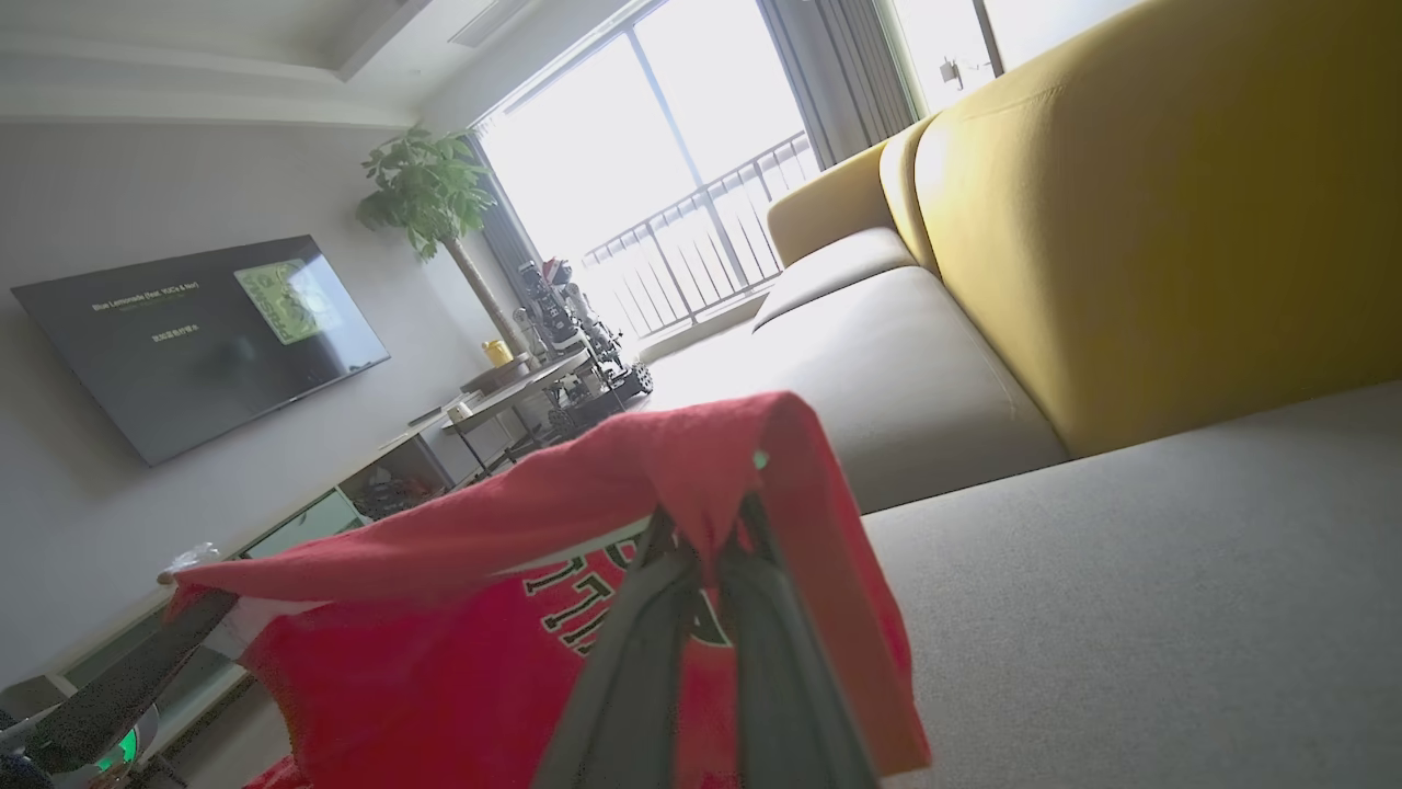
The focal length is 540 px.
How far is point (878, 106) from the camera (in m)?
3.216
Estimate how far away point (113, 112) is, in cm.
213.0
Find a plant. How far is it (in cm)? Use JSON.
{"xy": [421, 187], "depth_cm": 320.1}
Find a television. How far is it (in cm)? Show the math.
Location: (197, 339)
Edge pixels: (170, 257), (247, 424)
Apparent size = √((247 - 170)² + (424 - 257)²) = 184 px
True size ≈ 73.9 cm
Distance from the camera = focal length · true size / apparent size = 540 · 73.9 / 184 = 216.9 cm
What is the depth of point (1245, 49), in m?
0.383
